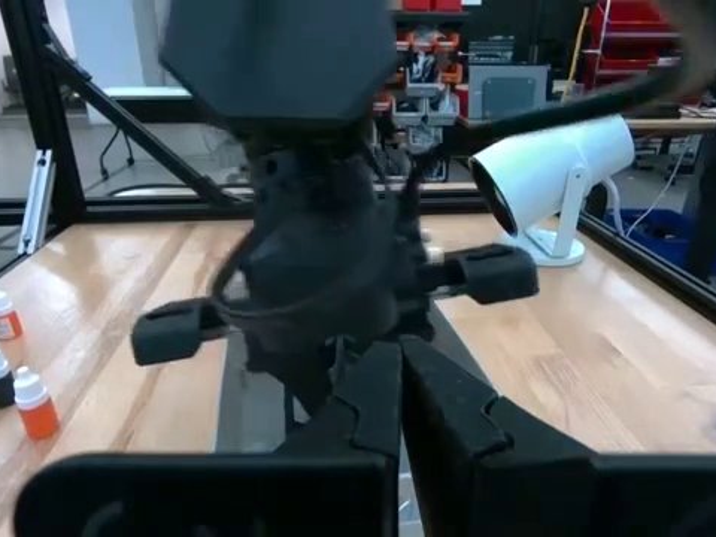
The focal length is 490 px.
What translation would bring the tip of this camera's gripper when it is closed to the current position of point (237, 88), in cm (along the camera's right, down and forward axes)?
(-4.2, -6.8, 2.3)

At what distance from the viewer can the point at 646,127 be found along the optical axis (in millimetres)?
2349

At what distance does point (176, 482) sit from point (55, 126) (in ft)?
2.46

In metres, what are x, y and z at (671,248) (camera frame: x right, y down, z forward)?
(1.520, -0.097, 2.360)

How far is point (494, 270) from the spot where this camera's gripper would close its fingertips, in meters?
0.12

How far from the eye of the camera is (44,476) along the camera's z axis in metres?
0.04

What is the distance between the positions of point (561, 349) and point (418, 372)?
36.4 cm

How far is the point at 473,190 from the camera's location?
0.78m

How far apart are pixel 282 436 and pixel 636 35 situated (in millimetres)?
4391

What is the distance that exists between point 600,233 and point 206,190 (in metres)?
0.54

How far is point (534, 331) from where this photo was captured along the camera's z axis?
0.44m

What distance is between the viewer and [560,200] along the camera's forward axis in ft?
1.75

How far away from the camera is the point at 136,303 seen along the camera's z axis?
0.48 metres

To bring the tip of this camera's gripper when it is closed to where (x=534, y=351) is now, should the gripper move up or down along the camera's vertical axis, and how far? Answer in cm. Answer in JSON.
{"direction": "down", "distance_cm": 5.0}

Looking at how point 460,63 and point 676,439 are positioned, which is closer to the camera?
point 676,439

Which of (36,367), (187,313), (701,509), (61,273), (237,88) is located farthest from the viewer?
(61,273)

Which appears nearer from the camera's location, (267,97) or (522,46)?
(267,97)

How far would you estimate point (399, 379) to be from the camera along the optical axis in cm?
8.3

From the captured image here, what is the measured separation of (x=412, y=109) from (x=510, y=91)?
0.45 metres

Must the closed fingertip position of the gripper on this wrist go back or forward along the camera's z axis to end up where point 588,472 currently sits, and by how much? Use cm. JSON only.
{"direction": "back", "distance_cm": 7.2}

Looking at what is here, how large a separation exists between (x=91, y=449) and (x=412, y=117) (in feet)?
6.71

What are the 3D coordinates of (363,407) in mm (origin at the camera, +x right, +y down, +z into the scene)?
(1, 21, 71)

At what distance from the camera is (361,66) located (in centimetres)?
13.5

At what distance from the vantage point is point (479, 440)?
0.204ft

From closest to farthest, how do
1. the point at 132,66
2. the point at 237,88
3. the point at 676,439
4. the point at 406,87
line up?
the point at 237,88
the point at 676,439
the point at 406,87
the point at 132,66

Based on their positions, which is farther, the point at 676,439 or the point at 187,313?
the point at 676,439

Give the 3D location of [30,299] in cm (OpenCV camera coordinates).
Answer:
(-33.3, 3.1, 48.7)
